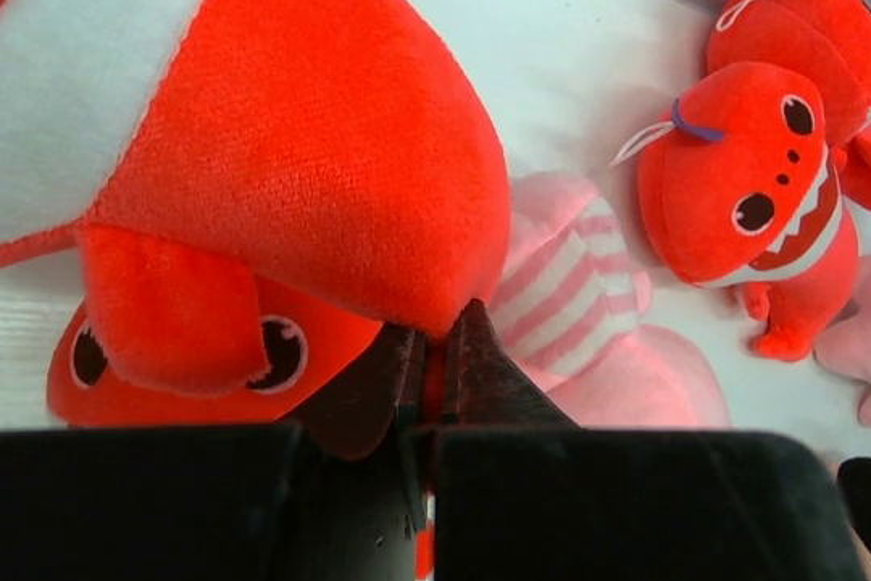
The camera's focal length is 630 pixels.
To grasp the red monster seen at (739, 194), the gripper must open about 109 mm.
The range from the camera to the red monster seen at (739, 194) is 327 mm.
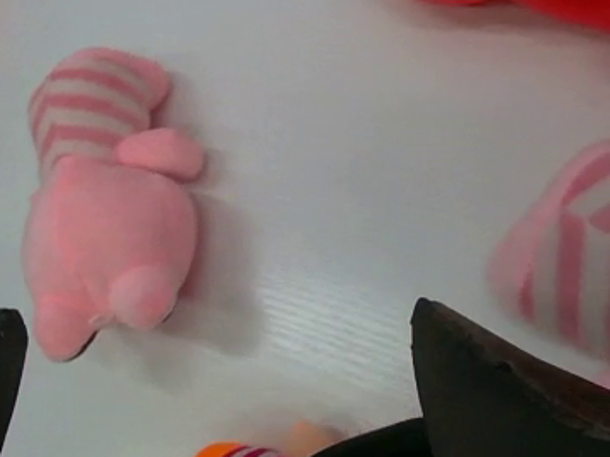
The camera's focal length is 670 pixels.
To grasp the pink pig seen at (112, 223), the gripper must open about 92 mm.
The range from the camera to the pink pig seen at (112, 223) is 358 mm.
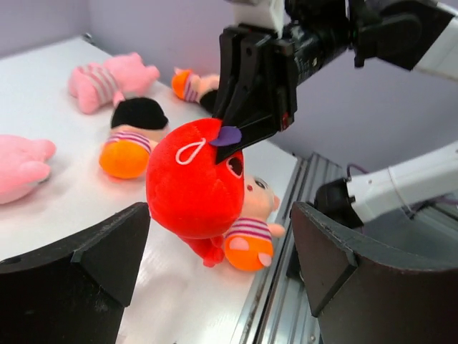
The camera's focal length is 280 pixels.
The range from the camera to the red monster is 252 mm.
